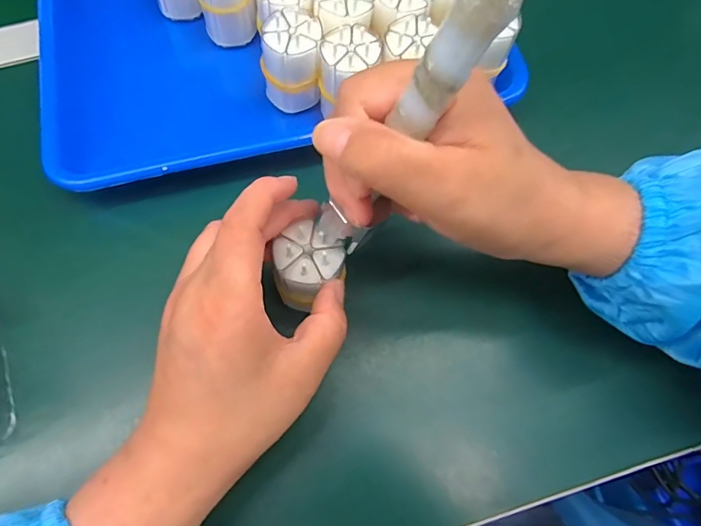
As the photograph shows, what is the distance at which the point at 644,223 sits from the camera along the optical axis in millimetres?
219

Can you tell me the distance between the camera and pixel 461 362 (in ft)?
1.01

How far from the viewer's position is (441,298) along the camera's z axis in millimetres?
306

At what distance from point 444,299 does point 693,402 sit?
14.8 centimetres

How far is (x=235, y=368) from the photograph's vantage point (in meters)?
0.19

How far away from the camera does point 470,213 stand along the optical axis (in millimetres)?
185

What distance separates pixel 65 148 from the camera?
0.960 feet

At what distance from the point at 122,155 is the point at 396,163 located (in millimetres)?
226

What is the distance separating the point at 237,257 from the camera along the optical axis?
0.20 metres

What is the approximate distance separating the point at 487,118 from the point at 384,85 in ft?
0.14

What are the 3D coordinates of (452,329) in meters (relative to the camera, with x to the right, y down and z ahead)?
(0.065, 0.043, 0.309)

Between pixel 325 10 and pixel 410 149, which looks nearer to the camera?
pixel 410 149

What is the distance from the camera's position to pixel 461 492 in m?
0.29

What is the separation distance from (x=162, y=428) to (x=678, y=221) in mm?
243

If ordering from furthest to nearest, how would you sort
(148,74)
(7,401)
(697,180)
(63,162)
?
(148,74)
(63,162)
(7,401)
(697,180)

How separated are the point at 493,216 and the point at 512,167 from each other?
2.1 centimetres

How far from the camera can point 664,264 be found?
21.7cm

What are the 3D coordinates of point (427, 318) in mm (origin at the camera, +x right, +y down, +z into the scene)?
(49, 36, 307)

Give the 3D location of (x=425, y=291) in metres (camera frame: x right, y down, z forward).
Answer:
(0.047, 0.018, 0.305)

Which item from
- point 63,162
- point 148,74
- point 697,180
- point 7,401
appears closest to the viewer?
point 697,180

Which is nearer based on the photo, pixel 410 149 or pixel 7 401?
pixel 410 149

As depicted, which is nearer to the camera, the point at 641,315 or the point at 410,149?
the point at 410,149

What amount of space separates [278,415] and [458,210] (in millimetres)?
117
